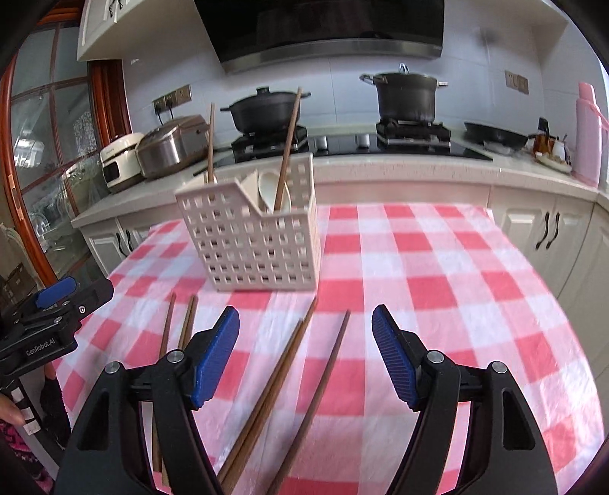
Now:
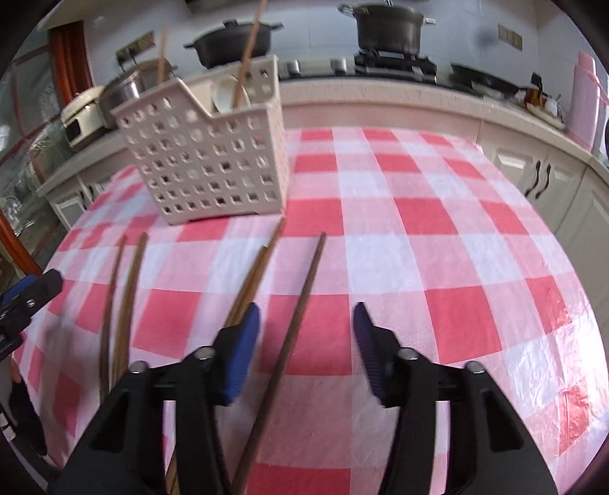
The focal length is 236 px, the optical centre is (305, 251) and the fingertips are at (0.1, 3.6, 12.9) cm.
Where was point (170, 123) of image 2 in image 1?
[226, 214]
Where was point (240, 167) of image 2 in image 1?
[283, 255]
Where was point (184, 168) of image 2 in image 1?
[235, 250]
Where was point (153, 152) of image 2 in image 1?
[209, 233]
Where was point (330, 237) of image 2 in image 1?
[353, 313]
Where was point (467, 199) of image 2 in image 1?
[470, 273]
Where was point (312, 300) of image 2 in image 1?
[338, 362]
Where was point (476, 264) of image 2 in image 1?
[470, 332]
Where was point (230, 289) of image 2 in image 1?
[273, 352]
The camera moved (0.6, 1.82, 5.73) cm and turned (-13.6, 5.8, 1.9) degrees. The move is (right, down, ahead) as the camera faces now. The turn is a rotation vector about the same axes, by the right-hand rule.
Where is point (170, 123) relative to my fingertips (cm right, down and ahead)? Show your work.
Match in image 1: (226, 214)
Lens distortion: too large to triangulate
Depth ~ 14.9 cm
Right of the camera ~ -11.1 cm
Down from the camera ~ -10.6 cm
Offset = (right, down, depth) - fingertips = (-11.1, -10.6, 14.9) - (0.1, 3.6, 12.9) = (-11.2, -14.2, 2.0) cm
If I closed now, would that point be between the fingertips? no
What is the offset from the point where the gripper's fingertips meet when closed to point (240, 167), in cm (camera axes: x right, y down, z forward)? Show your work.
Match in image 1: (283, 255)
Lens distortion: too large to triangulate
Depth ~ 18.8 cm
Right of the camera ~ -5.6 cm
Down from the camera ~ -7.3 cm
Offset = (right, down, depth) - fingertips = (-5.6, -7.3, 18.8) - (0.1, 3.6, 12.9) = (-5.7, -10.9, 5.9) cm
If I closed now, would that point be between the fingertips? no
